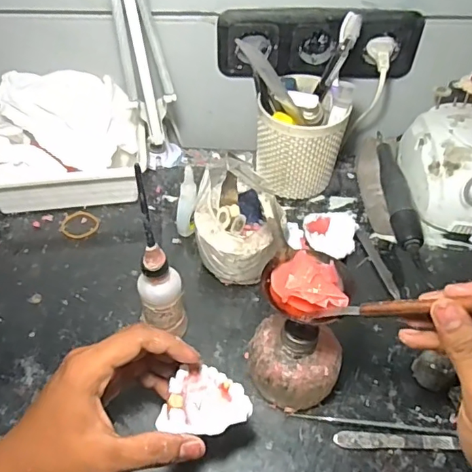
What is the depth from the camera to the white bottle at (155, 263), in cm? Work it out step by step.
Edge pixels: (139, 164), (162, 330)
Real size across the view ≈ 13.9 cm
Size in pixels = √((162 - 139)² + (330 - 164)²) = 168 px
Focal length ≈ 520 px
Distance = focal length × real size / size in pixels = 520 × 13.9 / 168 = 43.0 cm
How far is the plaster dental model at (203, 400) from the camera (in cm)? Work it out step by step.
Edge pixels: (160, 407), (253, 406)
Real size across the view ≈ 6.7 cm
Size in pixels = √((253 - 160)² + (407 - 406)²) = 93 px
Distance = focal length × real size / size in pixels = 520 × 6.7 / 93 = 37.5 cm
